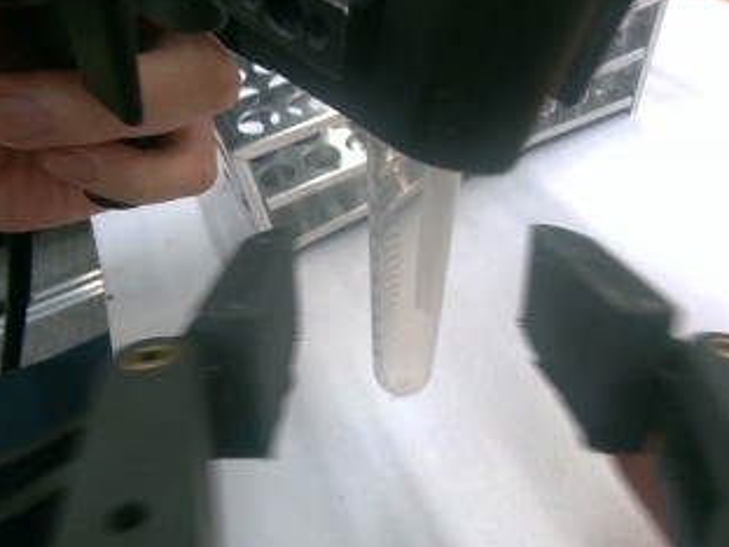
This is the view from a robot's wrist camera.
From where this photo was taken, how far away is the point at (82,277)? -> 125.0 centimeters
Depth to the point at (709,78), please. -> 32.6 centimeters
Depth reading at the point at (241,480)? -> 19.3 centimeters
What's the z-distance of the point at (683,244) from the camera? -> 23.8 centimeters
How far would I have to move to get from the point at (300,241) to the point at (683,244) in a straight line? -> 18.6 centimeters
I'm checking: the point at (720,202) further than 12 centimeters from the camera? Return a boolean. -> true
